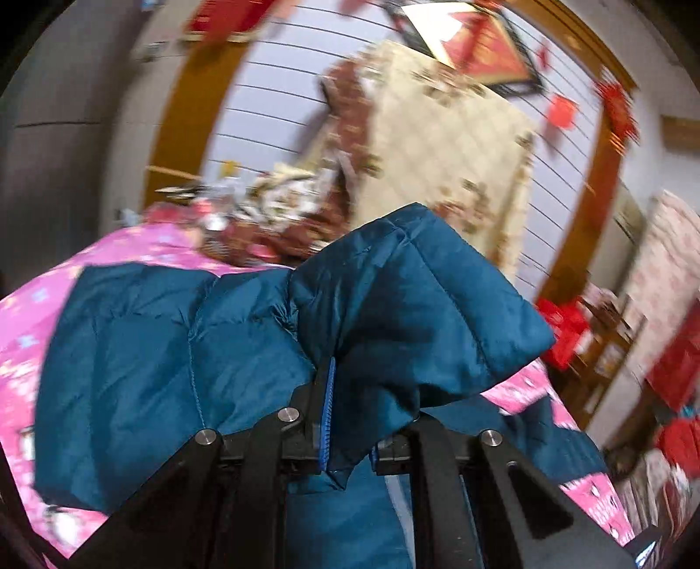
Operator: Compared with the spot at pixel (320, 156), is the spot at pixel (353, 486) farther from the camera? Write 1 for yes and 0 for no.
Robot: 0
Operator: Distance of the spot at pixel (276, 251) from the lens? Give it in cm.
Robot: 77.5
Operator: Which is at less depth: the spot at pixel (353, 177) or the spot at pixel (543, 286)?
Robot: spot at pixel (353, 177)
